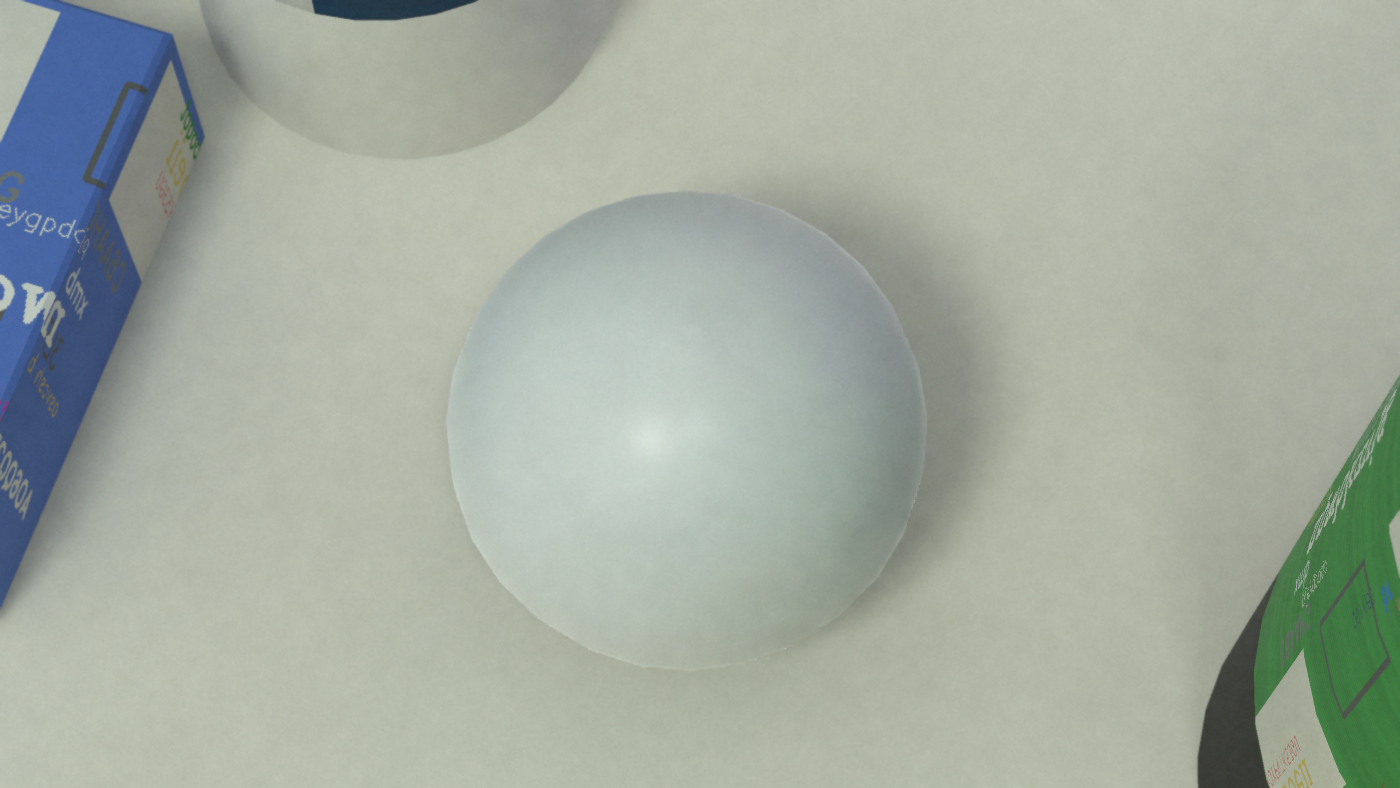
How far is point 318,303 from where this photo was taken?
40.7 centimetres

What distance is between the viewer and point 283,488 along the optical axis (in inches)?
15.63

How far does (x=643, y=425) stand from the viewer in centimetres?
33.9

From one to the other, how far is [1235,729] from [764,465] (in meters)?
0.069

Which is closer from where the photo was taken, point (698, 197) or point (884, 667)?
point (698, 197)

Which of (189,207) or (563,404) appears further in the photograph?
(189,207)

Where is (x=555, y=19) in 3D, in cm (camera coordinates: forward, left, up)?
(39.9, 2.0, 5.1)

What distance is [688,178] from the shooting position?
415 millimetres

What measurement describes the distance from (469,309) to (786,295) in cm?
7.4

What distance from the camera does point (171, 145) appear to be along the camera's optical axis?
40.2 cm

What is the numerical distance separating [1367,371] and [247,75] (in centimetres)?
16.0

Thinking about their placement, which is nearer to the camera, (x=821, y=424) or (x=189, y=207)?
(x=821, y=424)

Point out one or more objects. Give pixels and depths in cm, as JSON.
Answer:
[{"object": "ball", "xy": [686, 430], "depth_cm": 33.9}]

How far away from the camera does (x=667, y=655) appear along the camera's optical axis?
35.7 centimetres

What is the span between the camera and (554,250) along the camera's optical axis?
356mm

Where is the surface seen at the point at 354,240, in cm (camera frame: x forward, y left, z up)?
(41.1, 4.8, 2.1)

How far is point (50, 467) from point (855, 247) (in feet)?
0.374

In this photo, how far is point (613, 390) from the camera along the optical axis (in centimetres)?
34.0
